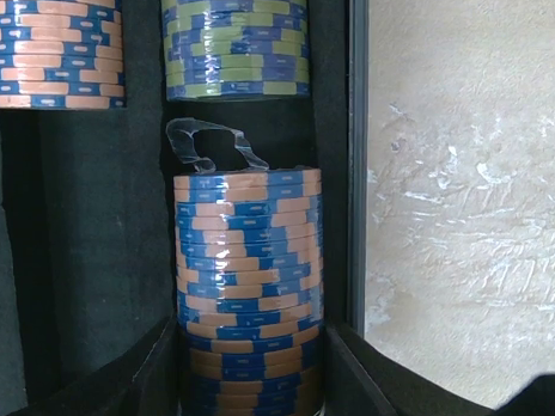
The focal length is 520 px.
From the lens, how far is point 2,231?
15.9 centimetres

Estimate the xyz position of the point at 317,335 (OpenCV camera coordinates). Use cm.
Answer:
(1.0, 3.2, 13.1)

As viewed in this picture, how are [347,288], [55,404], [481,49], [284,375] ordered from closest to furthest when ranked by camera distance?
[55,404] < [284,375] < [347,288] < [481,49]

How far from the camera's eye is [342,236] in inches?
5.92

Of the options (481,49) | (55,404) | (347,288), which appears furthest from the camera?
(481,49)

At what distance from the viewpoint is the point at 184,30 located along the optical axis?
129mm

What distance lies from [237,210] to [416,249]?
10.2cm

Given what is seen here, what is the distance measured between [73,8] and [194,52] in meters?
0.035

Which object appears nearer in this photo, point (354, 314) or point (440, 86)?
point (354, 314)

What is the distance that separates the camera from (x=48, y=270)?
0.585 ft

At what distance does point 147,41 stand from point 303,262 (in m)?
0.076

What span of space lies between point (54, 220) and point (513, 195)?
165 mm

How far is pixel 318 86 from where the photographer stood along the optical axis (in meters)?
0.143

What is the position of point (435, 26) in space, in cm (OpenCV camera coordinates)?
(5.6, -6.5, 18.5)

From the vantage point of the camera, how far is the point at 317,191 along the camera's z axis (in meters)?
0.130

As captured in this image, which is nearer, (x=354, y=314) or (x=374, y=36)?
(x=354, y=314)

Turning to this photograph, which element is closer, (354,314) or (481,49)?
(354,314)

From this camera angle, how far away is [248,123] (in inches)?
6.21

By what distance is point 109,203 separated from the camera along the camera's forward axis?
17.6 centimetres

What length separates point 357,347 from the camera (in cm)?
10.8

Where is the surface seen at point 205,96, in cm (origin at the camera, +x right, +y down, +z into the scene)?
(-1.8, -2.8, 13.0)

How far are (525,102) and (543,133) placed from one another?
13 millimetres

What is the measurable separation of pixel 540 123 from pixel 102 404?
17.4cm
